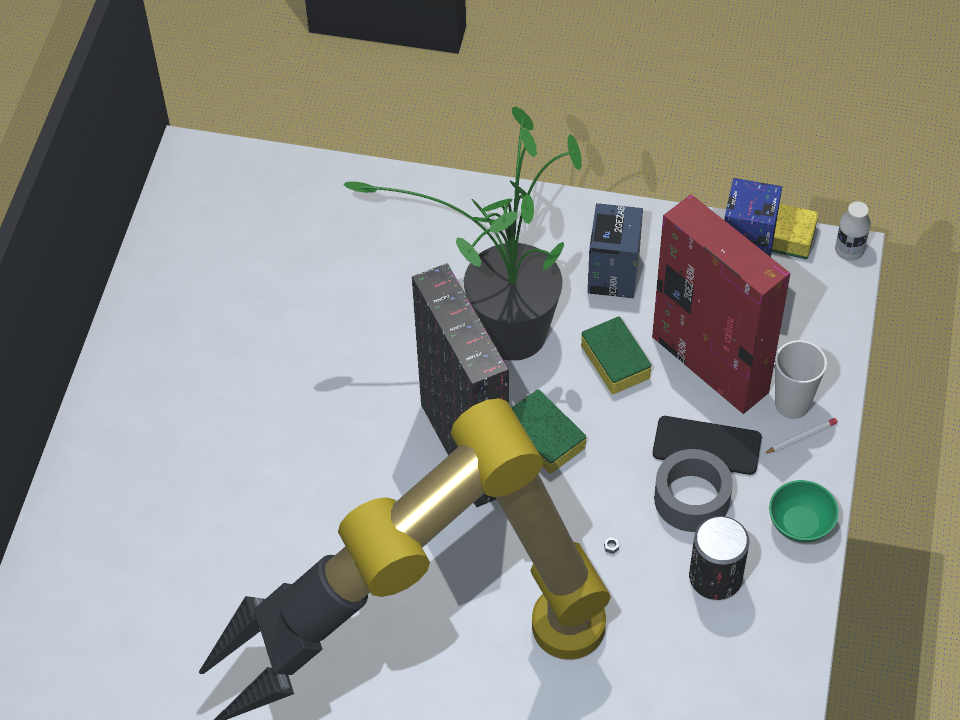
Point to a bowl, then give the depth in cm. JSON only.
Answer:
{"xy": [803, 511], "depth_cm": 294.2}

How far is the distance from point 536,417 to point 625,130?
59.64 inches

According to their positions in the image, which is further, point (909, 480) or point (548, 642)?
point (909, 480)

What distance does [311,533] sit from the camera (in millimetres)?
2940

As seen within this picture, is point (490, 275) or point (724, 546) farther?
point (490, 275)

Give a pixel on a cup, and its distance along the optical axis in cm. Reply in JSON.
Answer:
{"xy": [797, 377], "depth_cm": 303.4}

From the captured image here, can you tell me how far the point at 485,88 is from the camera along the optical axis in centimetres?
446.1

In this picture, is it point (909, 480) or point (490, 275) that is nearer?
point (490, 275)

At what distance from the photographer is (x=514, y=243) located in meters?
2.930

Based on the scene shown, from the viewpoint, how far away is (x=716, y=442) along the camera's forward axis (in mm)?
3003

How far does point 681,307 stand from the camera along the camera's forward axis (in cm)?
299.1

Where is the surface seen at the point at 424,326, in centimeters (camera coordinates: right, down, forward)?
(-7.5, -4.5, 283.5)

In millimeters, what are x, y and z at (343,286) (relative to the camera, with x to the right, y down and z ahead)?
(-208, -112, 3180)

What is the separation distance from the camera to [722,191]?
14.085ft

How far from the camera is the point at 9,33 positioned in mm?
4573

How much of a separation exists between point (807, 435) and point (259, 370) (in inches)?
31.83

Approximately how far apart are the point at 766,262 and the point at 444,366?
1.500 ft

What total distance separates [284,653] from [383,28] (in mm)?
2333

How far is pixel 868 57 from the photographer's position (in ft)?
14.740
